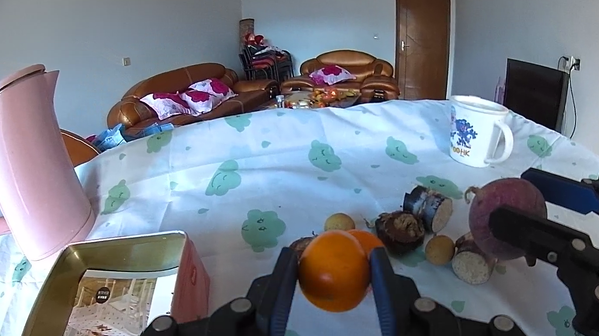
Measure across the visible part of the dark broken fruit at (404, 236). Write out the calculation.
Real span: about 4.0 cm
Opposite edges: (388, 213), (414, 250)
Apparent span = sqrt((414 - 388)^2 + (250 - 213)^2) = 45 px
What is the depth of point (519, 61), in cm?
136.0
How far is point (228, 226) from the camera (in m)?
0.26
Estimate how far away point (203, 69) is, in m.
2.80
